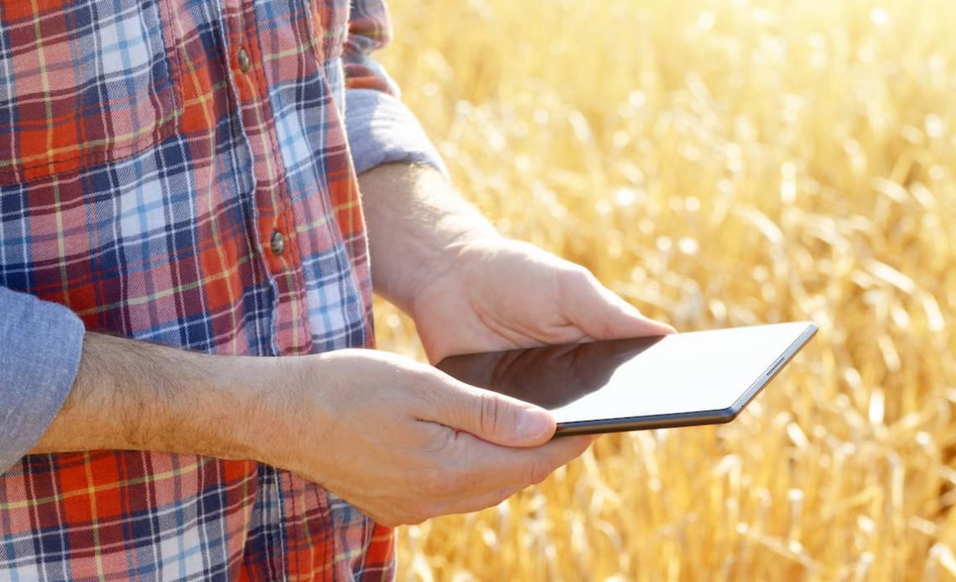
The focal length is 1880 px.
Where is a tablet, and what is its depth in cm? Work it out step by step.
Location: (641, 376)
Opposite edges: (443, 370), (804, 344)
Span in the image = √((804 − 443)² + (370 − 344)²) = 362 px
Actual span ≈ 21.0 cm
Distance from the camera = focal length × actual span ÷ span in the image = 1880 × 21.0 ÷ 362 = 109.1 cm
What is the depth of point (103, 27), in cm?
97.0
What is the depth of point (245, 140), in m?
1.016
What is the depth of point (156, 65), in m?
0.988
